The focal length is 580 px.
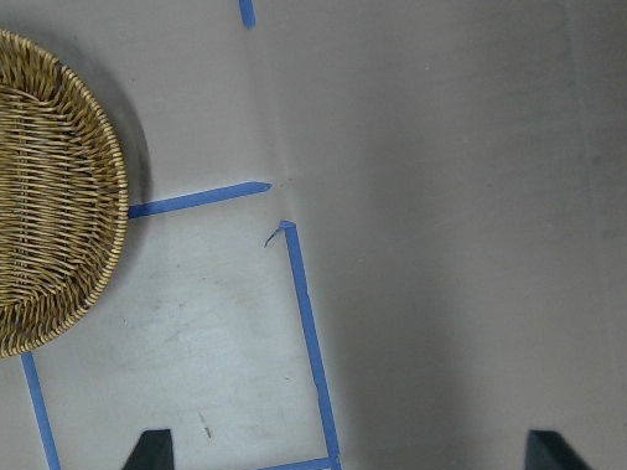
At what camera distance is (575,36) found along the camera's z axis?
0.445 m

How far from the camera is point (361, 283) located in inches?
18.34

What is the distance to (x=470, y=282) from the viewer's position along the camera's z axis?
1.530 feet

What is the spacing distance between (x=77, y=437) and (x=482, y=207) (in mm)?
385

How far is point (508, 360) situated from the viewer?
47.4 cm

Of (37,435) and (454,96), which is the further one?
(37,435)

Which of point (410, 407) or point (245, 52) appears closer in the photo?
point (245, 52)

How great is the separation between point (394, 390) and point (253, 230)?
175 millimetres

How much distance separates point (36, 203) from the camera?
45.4cm

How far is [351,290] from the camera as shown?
0.466 metres

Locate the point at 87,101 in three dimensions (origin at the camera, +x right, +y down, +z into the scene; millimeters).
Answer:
(-161, -95, 411)

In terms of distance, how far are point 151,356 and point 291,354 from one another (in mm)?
116

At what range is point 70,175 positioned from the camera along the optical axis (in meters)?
0.453

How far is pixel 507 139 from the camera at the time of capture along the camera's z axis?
1.490ft

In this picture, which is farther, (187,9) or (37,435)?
(37,435)

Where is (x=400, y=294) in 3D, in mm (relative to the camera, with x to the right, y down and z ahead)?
(70, 48, 467)

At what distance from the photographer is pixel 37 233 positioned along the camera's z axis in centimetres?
45.7

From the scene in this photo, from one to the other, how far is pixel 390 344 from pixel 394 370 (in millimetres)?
22

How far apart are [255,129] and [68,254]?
0.180 m

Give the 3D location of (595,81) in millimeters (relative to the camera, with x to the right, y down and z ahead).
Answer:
(214, -117, 449)

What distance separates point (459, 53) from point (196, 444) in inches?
14.89
